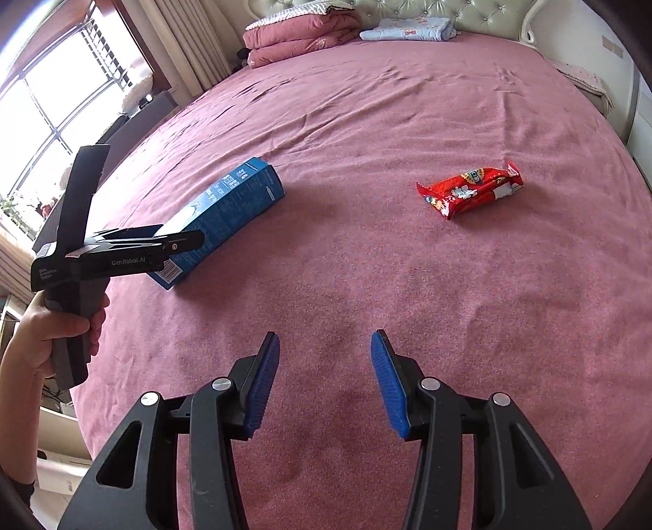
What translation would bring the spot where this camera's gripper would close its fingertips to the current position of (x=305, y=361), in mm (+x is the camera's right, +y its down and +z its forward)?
(-14, 24, 38)

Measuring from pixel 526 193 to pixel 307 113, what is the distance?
377 millimetres

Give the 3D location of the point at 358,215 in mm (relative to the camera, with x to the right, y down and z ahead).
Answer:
(31, -53, 223)

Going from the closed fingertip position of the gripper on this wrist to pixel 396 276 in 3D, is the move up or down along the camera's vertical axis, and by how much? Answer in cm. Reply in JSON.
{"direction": "up", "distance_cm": 3.5}

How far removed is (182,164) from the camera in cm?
45.6

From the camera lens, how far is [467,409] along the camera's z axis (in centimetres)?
6.6

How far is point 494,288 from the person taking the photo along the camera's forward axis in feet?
0.49

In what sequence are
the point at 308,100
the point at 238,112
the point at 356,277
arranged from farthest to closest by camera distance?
the point at 238,112 → the point at 308,100 → the point at 356,277

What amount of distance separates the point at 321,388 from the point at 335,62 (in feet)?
3.01

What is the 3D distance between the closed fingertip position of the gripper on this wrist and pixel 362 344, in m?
0.04

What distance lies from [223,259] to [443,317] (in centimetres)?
21.0

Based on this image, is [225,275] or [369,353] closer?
[369,353]

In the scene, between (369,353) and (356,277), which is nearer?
(369,353)

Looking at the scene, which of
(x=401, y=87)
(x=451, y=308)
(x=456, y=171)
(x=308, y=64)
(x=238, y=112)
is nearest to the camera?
(x=451, y=308)

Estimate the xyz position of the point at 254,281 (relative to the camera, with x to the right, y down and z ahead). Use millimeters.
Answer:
(-62, 7, 217)

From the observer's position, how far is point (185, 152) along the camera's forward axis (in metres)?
0.50

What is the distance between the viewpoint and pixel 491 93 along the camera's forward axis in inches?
11.64

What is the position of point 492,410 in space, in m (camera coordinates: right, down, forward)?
(0.054, 0.044, 0.058)

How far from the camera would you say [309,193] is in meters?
0.26

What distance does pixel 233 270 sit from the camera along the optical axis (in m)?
0.23

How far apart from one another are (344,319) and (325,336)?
1.8 centimetres

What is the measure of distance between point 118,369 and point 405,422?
1.067ft

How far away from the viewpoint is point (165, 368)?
0.20 m

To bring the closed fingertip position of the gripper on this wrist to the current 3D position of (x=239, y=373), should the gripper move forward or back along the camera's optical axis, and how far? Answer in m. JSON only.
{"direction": "back", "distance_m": 0.043}

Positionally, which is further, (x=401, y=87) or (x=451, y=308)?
(x=401, y=87)

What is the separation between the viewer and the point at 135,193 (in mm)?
493

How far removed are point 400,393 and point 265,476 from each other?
0.434ft
